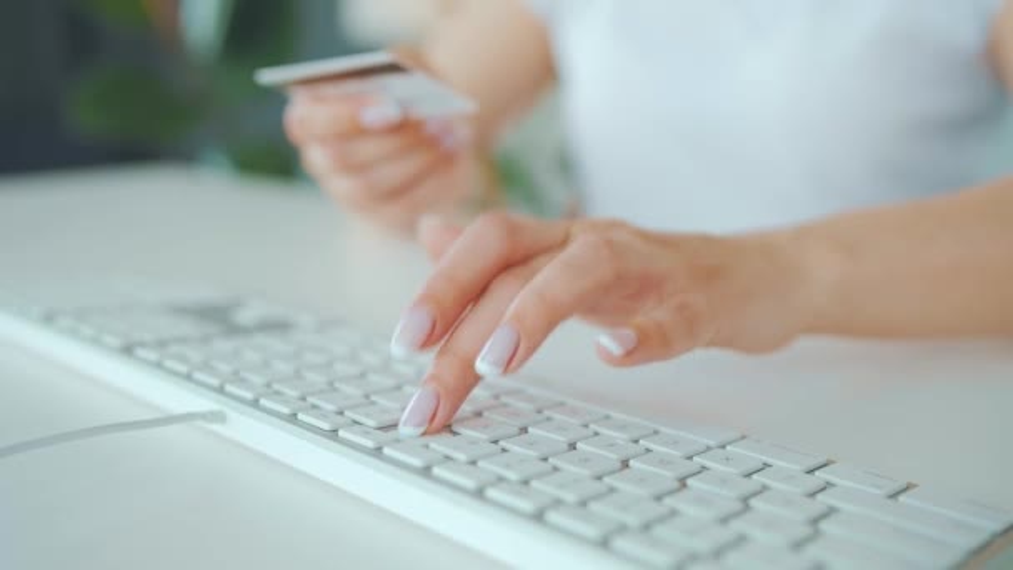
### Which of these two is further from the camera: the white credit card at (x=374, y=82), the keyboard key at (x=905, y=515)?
white credit card

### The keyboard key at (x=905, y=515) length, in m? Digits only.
0.038

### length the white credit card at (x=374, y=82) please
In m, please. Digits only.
0.080

